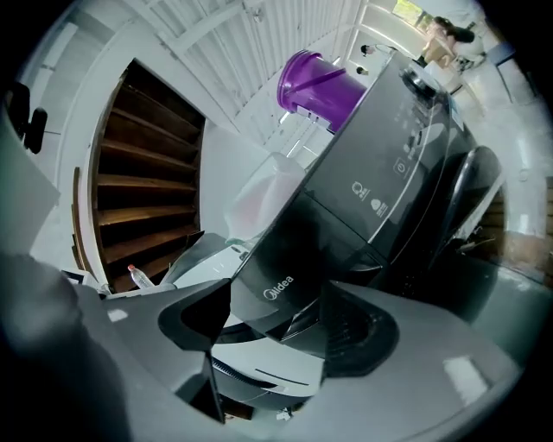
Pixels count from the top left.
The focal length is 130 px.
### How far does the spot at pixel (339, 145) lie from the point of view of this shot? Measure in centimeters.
11.2 cm

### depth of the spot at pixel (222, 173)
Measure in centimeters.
145.4 cm

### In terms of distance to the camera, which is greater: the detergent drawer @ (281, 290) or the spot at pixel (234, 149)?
the spot at pixel (234, 149)

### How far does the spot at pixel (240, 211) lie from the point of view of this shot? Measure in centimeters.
19.4 cm

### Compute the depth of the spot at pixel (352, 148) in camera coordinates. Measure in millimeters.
110 mm

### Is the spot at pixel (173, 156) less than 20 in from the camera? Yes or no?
no

